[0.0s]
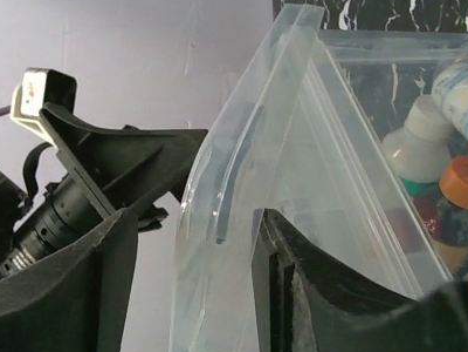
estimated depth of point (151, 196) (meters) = 0.29
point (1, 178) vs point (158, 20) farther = point (158, 20)
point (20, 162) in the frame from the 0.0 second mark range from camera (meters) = 0.69
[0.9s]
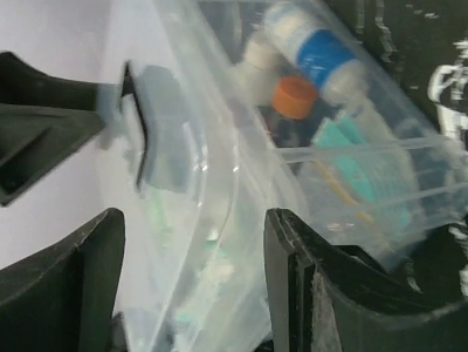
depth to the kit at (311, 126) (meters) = 0.29
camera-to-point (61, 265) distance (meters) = 0.09
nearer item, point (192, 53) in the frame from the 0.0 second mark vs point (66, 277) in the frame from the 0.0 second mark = point (66, 277) in the frame from the 0.0 second mark
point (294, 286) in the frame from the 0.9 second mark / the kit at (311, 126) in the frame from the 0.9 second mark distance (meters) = 0.20
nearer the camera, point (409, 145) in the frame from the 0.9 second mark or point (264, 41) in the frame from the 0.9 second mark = point (409, 145) in the frame from the 0.9 second mark
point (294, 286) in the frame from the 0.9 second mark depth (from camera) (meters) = 0.11
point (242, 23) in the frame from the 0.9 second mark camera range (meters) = 0.31
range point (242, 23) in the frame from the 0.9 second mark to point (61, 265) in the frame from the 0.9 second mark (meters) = 0.25
